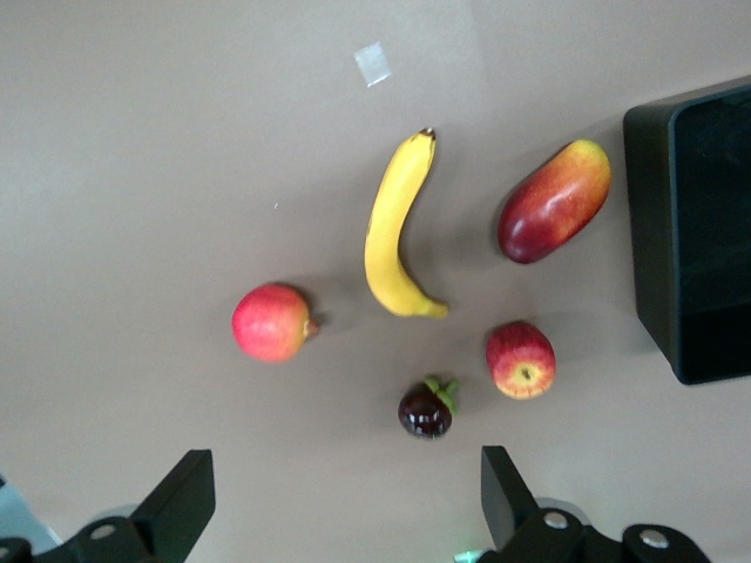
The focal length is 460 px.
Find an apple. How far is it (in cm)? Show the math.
Pixel: (520, 359)
Opposite edges: (508, 322), (533, 397)
Span in the image = sqrt((533 - 508)^2 + (397 - 322)^2) = 79 px
True span ≈ 7.8 cm
Distance = focal length * true span / span in the image = 460 * 7.8 / 79 = 45.4 cm
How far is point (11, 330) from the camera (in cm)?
53.8
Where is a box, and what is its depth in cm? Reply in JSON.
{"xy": [651, 235], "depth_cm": 38.7}
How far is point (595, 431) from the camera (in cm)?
54.0
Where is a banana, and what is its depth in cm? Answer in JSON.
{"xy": [394, 230], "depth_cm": 42.5}
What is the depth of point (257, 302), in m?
0.447
